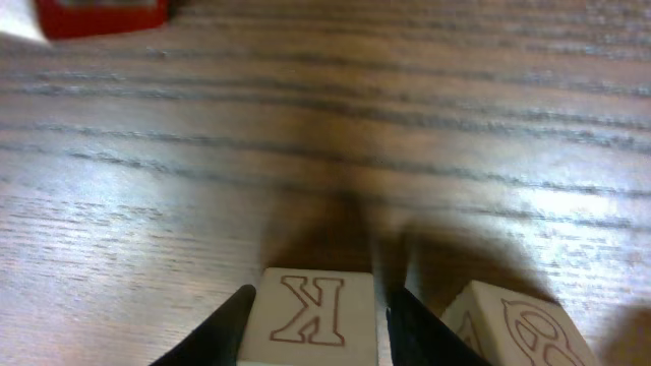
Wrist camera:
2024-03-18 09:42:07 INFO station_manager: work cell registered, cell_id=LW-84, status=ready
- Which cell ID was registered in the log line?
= The registered cell ID was LW-84.
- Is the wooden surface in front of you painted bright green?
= No, the wooden surface is brown with dark grain lines.
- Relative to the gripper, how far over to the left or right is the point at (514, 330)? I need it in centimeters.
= right 4.5
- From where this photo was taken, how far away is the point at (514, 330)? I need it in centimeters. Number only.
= 7.7
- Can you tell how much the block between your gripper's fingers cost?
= No, I can't tell its price from the photo.
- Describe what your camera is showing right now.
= My dark gripper fingers are on either side of a pale block marked with a K-like letter, with another pale block to the right and part of a red object at the top left, all on a brown wood-grain surface.
